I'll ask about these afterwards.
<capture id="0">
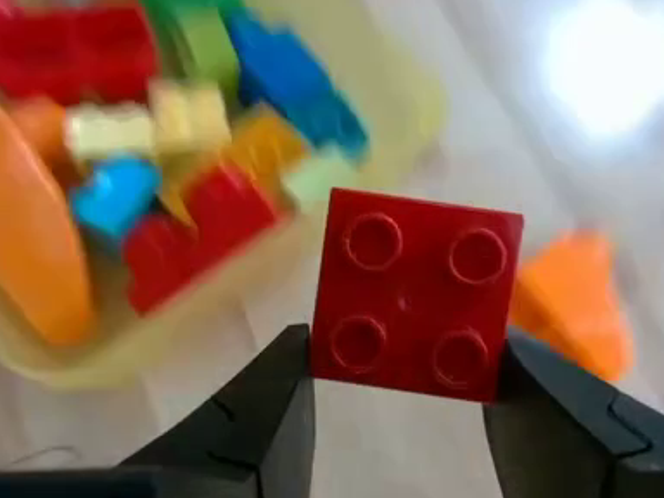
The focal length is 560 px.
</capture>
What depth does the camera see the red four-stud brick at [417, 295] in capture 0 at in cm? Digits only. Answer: 9.0
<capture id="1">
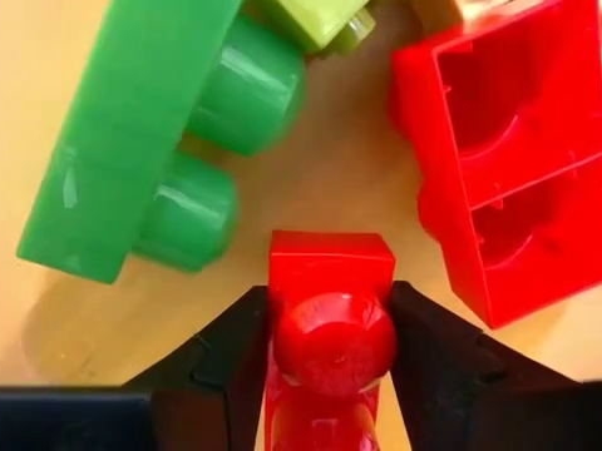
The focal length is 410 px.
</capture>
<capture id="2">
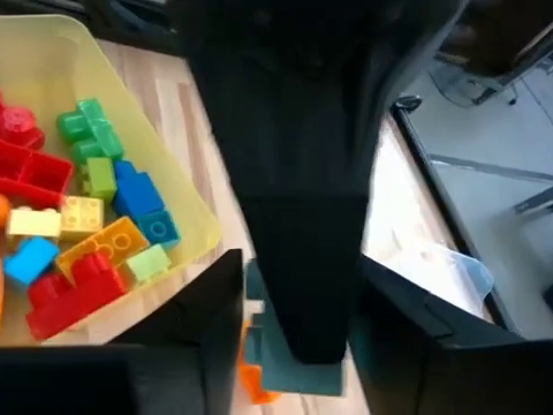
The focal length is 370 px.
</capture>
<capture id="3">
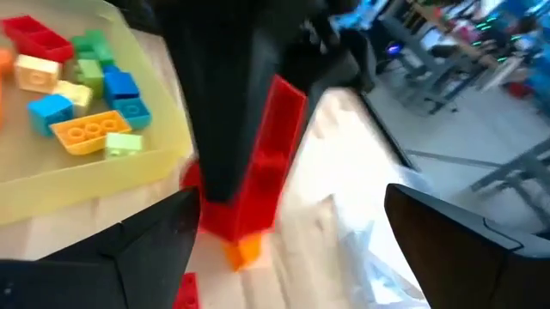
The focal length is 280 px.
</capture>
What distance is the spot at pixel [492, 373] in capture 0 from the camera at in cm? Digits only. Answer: 9.0
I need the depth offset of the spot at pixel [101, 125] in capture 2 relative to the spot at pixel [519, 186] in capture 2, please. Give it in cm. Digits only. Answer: -295.4
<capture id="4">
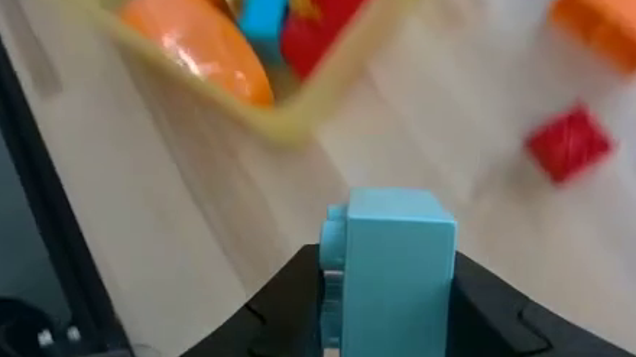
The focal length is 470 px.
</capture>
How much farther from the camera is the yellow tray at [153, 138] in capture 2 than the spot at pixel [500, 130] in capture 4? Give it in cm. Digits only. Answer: 6.0
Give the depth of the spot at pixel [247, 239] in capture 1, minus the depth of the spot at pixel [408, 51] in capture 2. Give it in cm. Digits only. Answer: 4.6
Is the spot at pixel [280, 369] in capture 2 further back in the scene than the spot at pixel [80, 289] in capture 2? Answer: No
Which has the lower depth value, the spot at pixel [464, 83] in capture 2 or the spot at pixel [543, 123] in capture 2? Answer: spot at pixel [464, 83] in capture 2
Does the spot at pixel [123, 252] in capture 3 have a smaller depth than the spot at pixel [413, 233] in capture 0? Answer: Yes
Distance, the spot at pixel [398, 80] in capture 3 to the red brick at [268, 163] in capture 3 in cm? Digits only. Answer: 406.8
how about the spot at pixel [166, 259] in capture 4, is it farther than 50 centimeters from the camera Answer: No
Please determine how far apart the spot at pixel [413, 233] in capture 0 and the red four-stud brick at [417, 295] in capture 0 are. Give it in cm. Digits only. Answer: 1.0
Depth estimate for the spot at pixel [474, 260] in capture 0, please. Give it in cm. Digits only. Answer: 8.8
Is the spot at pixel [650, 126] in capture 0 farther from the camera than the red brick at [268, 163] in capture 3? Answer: Yes
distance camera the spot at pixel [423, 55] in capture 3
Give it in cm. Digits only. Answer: 330.7
